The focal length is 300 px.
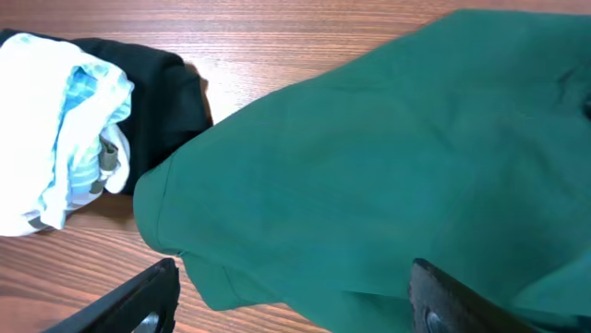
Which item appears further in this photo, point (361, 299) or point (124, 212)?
point (124, 212)

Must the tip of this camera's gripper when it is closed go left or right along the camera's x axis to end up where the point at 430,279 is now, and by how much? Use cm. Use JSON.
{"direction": "right", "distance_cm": 3.7}

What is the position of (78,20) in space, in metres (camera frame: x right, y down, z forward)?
(-0.269, -0.181, 0.367)

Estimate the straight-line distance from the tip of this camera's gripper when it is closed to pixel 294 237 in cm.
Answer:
20.3

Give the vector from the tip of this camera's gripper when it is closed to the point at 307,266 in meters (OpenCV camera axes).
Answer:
(0.012, 0.063, 0.196)

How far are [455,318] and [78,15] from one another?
1.588 ft

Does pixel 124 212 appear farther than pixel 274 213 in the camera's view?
Yes

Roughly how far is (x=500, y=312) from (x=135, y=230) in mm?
365

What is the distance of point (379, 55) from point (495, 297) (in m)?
0.263

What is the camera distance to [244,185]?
305 mm

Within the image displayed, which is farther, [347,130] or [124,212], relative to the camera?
[124,212]

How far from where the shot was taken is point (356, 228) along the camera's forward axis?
0.958ft

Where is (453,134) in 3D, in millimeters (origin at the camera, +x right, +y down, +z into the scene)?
(157, -33, 297)

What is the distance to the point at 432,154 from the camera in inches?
11.65

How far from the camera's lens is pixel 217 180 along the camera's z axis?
0.310 metres

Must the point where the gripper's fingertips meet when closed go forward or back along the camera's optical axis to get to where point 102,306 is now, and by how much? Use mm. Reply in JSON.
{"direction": "back", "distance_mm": 31}

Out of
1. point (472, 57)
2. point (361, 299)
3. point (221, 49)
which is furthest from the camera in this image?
point (221, 49)

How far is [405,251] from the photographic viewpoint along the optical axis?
286 millimetres

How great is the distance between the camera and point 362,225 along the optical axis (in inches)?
11.49

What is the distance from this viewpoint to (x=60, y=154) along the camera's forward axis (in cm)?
25.5

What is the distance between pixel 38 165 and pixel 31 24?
0.794 ft

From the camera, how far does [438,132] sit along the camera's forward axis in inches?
11.78

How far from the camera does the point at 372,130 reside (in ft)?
1.000

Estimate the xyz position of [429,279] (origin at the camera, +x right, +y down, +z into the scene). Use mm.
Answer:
(36, 30, 80)

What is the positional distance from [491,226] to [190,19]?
392mm

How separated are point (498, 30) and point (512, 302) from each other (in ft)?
0.884

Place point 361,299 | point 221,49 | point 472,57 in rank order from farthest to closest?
point 221,49 → point 472,57 → point 361,299
